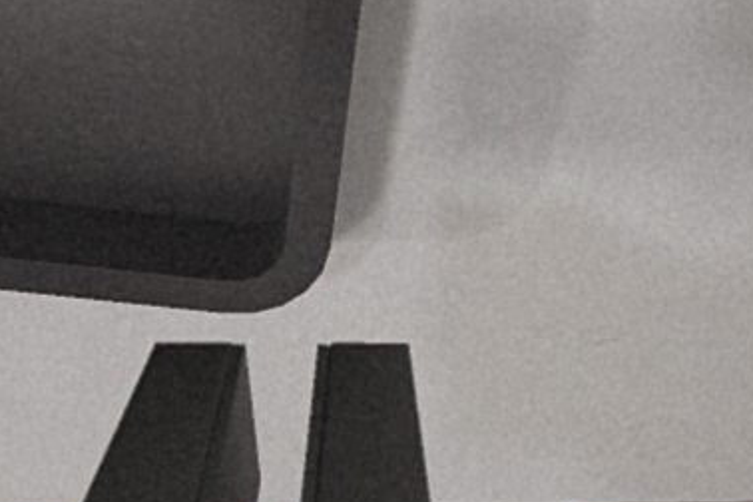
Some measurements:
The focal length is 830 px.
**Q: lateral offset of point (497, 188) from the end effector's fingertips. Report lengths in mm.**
My estimate is 29 mm right.

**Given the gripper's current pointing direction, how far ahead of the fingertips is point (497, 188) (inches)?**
2.6 in or so.

